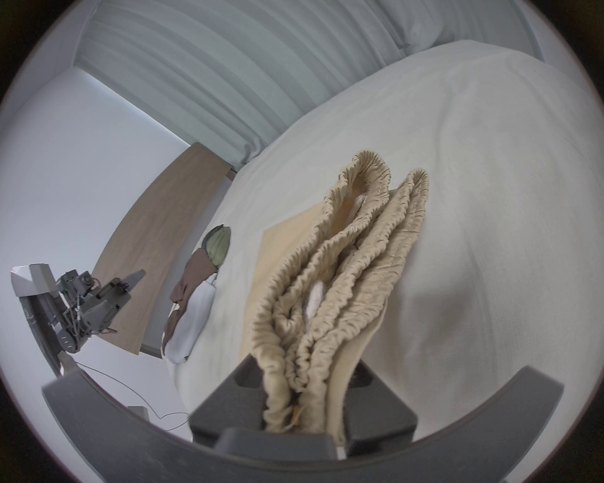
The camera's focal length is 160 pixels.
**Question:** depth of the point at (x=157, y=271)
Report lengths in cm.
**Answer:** About 71.6 cm

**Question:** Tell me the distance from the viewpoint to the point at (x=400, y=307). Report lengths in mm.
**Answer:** About 122 mm

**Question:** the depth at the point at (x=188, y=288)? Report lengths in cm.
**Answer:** About 44.3 cm

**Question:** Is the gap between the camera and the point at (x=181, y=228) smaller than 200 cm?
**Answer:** Yes

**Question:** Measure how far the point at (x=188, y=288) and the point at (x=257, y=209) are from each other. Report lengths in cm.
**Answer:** About 33.4 cm

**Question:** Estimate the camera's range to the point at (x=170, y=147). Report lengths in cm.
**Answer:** About 97.1 cm

